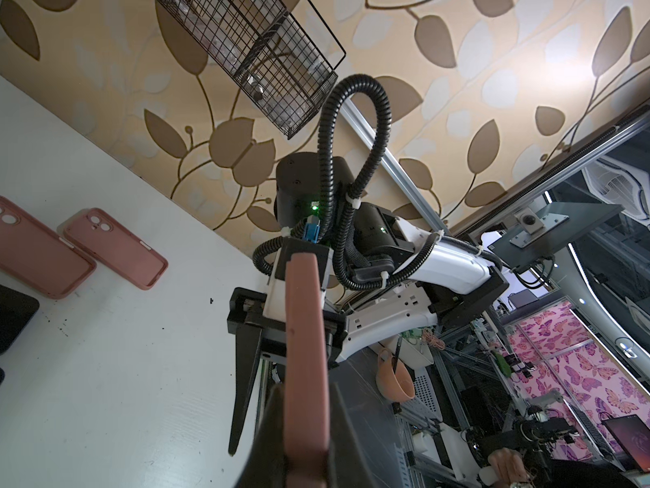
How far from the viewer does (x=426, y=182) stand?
2.274ft

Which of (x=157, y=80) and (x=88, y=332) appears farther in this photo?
(x=157, y=80)

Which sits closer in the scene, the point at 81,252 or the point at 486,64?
the point at 81,252

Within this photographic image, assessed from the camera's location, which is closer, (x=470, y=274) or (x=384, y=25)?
(x=470, y=274)

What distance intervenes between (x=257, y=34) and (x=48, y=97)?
462 millimetres

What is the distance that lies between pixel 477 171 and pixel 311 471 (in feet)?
2.480

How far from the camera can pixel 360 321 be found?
19.28 inches

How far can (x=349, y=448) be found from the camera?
0.215ft

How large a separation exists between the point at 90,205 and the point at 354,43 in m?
0.548

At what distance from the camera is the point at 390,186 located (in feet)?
2.237

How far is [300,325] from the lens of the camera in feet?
0.286

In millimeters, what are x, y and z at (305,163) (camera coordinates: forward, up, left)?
(243, 67, 18)

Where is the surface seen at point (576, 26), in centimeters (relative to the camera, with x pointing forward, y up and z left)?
(53.6, 37.4, -46.1)

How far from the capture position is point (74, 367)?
1.032 ft

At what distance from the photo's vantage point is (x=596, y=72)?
58.3 cm

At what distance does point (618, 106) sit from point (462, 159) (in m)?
0.318

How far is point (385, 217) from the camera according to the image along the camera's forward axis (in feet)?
1.096
